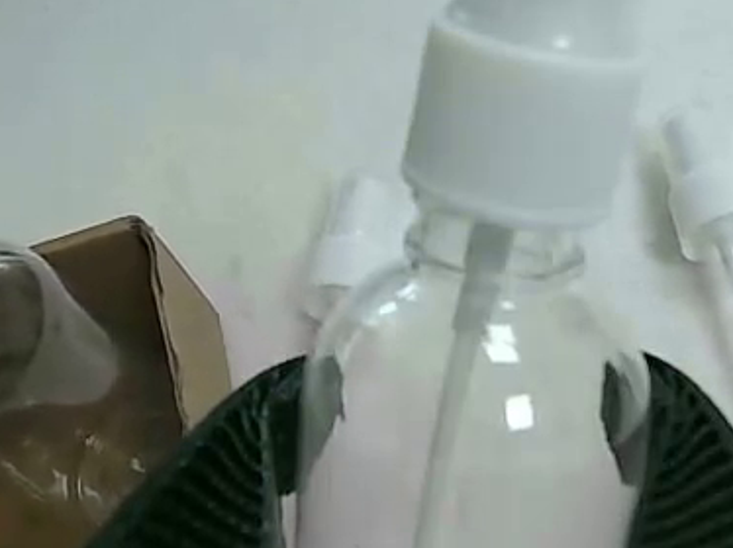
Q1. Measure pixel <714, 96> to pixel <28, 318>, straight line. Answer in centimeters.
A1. 20.9 cm

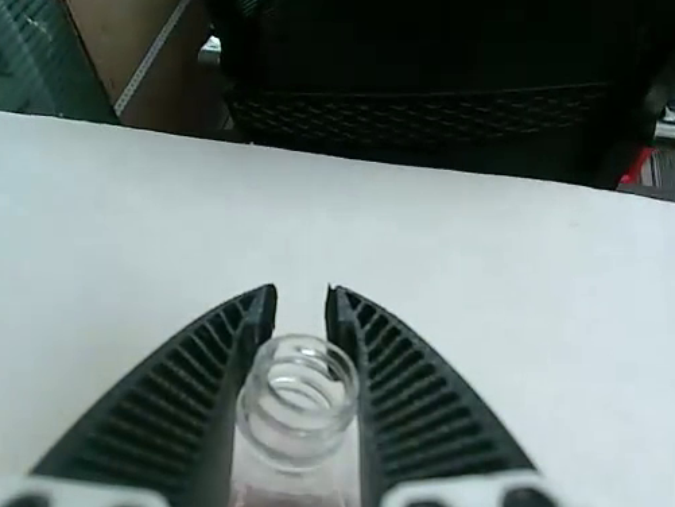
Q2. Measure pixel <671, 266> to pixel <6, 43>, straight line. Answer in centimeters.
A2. 102.4 cm

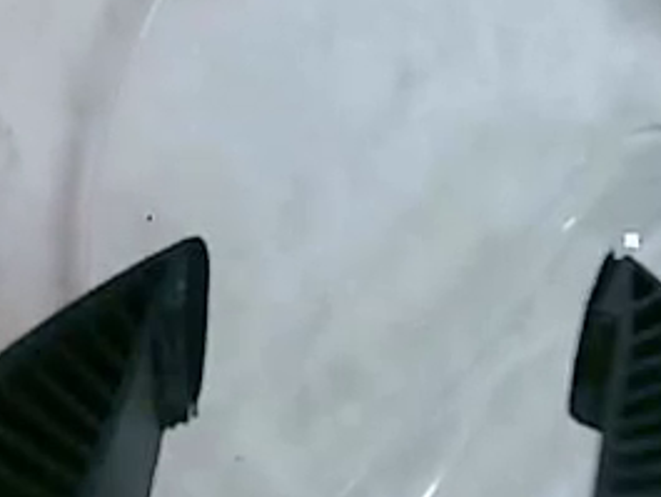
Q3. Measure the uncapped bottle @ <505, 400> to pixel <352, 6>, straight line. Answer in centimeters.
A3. 8.7 cm

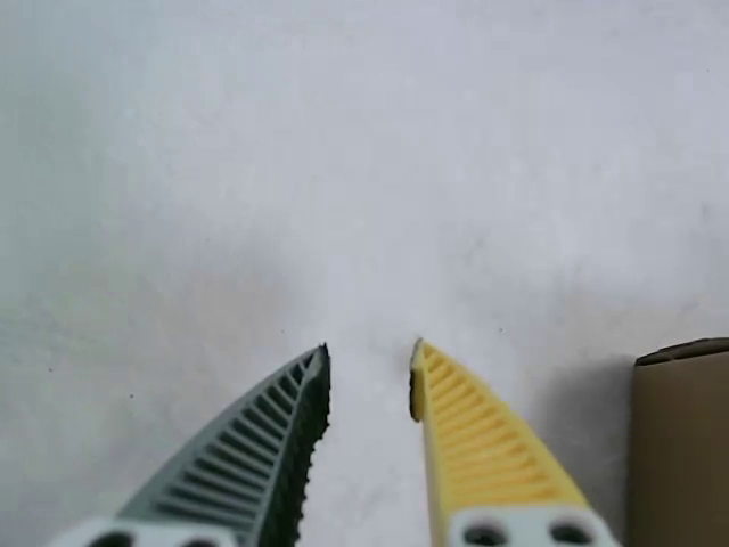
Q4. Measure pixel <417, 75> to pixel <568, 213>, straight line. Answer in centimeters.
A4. 8.6 cm

